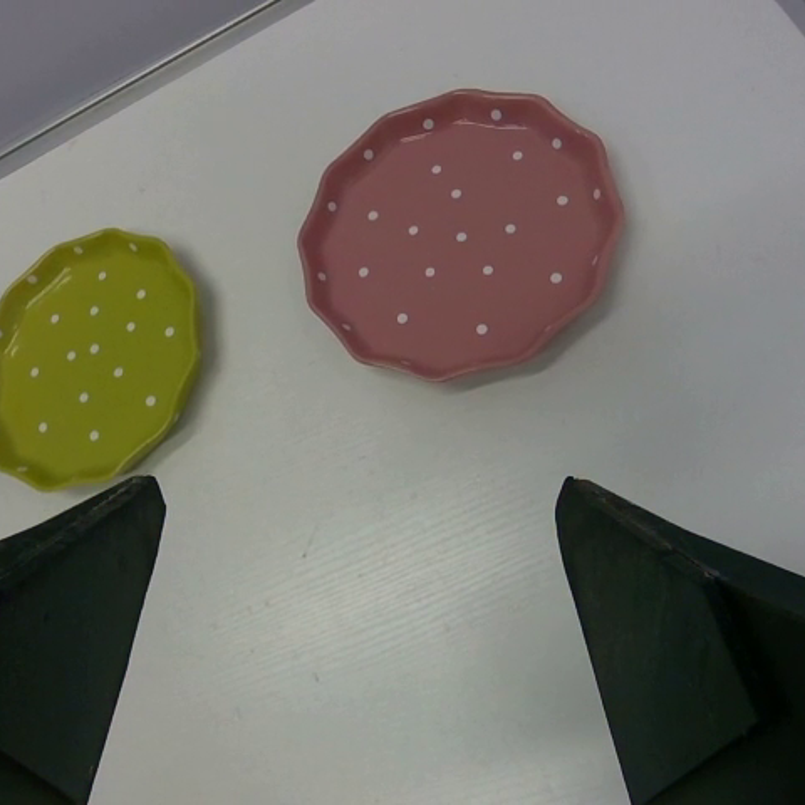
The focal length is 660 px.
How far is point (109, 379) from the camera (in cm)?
46.5
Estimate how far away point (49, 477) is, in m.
0.456
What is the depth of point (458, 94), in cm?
42.4
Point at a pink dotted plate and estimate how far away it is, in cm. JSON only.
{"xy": [458, 233], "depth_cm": 41.0}
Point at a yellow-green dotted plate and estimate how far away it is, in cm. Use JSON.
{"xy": [86, 361], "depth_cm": 47.7}
